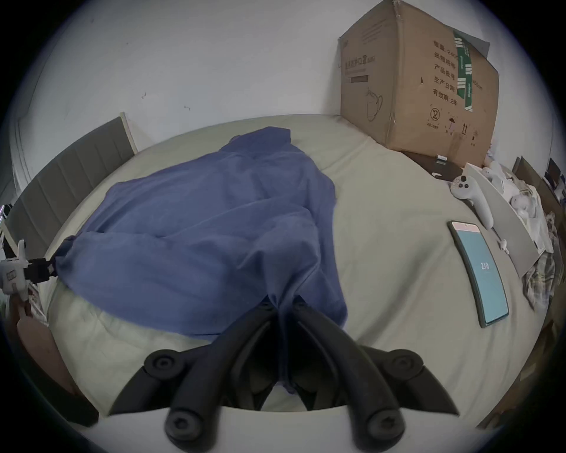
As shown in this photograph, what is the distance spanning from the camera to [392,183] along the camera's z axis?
0.742ft

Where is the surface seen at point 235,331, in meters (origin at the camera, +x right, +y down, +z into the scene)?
(-0.022, 0.049, 0.067)

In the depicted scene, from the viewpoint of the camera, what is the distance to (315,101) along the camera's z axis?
75.8 centimetres

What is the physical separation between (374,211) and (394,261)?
0.073 m

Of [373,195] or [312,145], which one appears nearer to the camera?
[373,195]

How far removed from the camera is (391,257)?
142 mm

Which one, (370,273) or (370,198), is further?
(370,198)

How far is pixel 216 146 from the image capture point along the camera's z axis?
43.9 cm

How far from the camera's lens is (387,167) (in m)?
0.264

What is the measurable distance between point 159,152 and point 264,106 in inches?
24.20

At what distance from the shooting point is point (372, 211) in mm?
189

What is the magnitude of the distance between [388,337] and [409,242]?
0.346ft

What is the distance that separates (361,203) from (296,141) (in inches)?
10.35

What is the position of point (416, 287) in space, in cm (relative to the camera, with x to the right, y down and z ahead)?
(12.3, 5.5, 11.5)

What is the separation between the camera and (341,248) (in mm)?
159

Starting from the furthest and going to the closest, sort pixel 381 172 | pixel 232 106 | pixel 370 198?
pixel 232 106
pixel 381 172
pixel 370 198

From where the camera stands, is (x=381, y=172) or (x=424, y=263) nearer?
(x=424, y=263)

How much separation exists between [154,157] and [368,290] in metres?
0.864

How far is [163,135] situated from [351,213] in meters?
1.318

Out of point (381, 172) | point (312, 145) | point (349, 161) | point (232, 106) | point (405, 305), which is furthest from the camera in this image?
point (232, 106)

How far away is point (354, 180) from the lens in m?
0.236

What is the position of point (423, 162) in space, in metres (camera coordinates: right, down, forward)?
(0.332, -0.152, 0.287)

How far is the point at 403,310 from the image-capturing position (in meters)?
0.105
